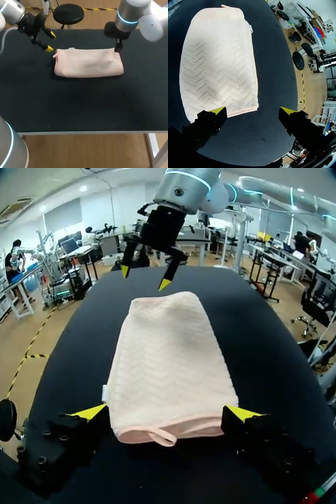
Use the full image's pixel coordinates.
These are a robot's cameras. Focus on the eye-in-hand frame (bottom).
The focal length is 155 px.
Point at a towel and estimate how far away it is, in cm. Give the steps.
Location: (172, 365)
Opposite edges: (107, 383), (223, 356)
Apparent span = sqrt((223 - 107)^2 + (383 - 356)^2) = 119 px
Physical span ≈ 21.6 cm
Depth = focal length * physical span / apparent span = 155 * 21.6 / 119 = 28.1 cm
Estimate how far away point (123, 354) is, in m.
0.304
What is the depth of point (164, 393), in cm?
23.5
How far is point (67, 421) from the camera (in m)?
0.066
